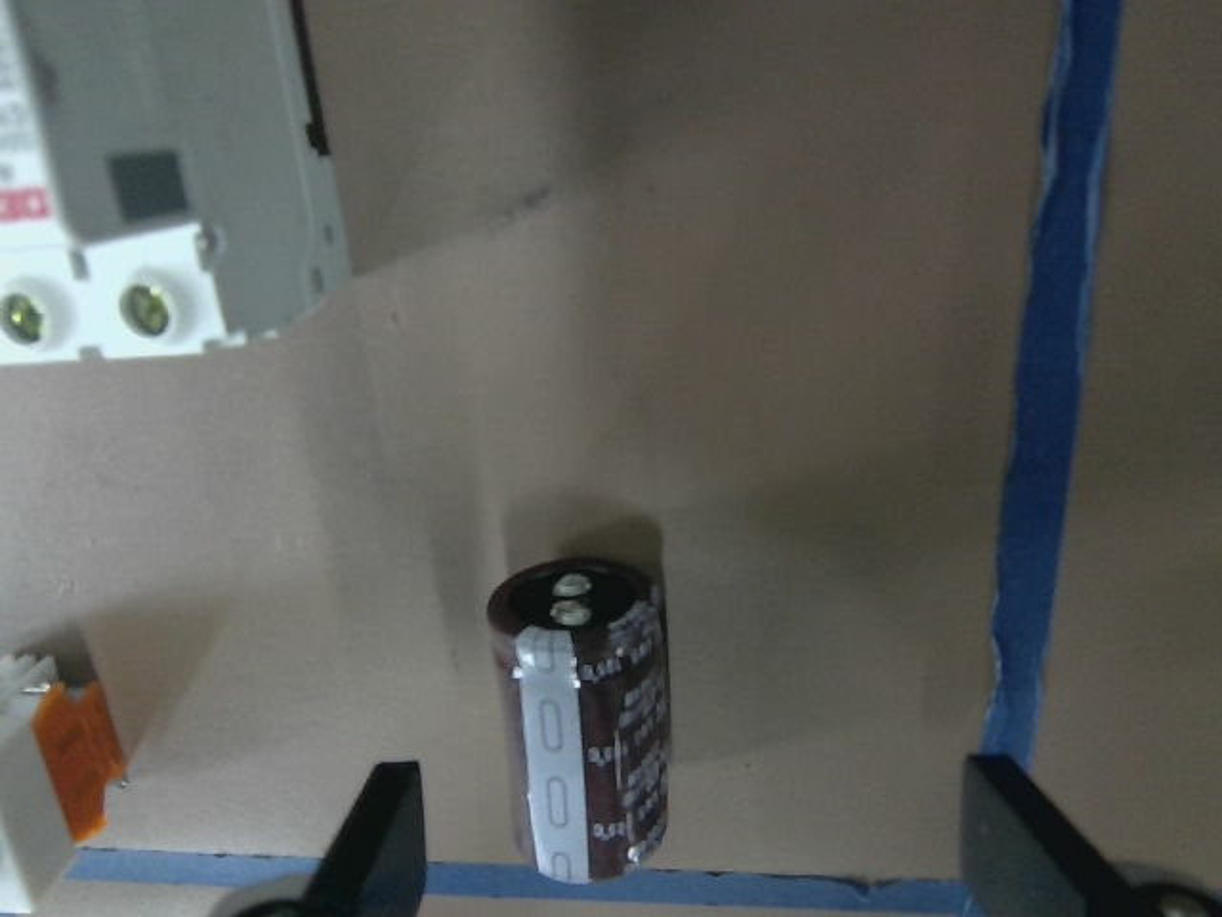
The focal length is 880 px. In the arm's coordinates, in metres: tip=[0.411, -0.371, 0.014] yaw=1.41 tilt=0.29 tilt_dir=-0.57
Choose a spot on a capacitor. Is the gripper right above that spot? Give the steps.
Capacitor: pixel (579, 631)
Going straight down, the gripper lands at: (688, 712)
Gap right in the image ≈ -0.018 m
Gap up in the image ≈ 0.034 m
Image right, in the arm's axes = (cos(yaw), sin(yaw)) = (cos(1.41), sin(1.41)) = (0.160, 0.987)
Image up, in the arm's axes = (-sin(yaw), cos(yaw)) = (-0.987, 0.160)
Move = gap right * image right + gap up * image up = -0.018 * (0.160, 0.987) + 0.034 * (-0.987, 0.160) = (-0.036, -0.012) m
New position = tip + move = (0.411, -0.371) + (-0.036, -0.012) = (0.375, -0.383) m
Distance to move = sqrt((-0.036)^2 + (-0.012)^2) = 0.038 m
Lined up (within 0.02 m)? 0.038 >= 0.02, so no
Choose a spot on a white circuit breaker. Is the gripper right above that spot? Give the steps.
White circuit breaker: pixel (172, 224)
Going straight down, the gripper lands at: (688, 712)
Gap right in the image ≈ -0.060 m
Gap up in the image ≈ 0.102 m
Image right, in the arm's axes = (cos(yaw), sin(yaw)) = (cos(1.41), sin(1.41)) = (0.160, 0.987)
Image up, in the arm's axes = (-sin(yaw), cos(yaw)) = (-0.987, 0.160)
Move = gap right * image right + gap up * image up = -0.060 * (0.160, 0.987) + 0.102 * (-0.987, 0.160) = (-0.110, -0.043) m
New position = tip + move = (0.411, -0.371) + (-0.110, -0.043) = (0.301, -0.414) m
Distance to move = sqrt((-0.110)^2 + (-0.043)^2) = 0.118 m
Lined up (within 0.02 m)? 0.118 >= 0.02, so no
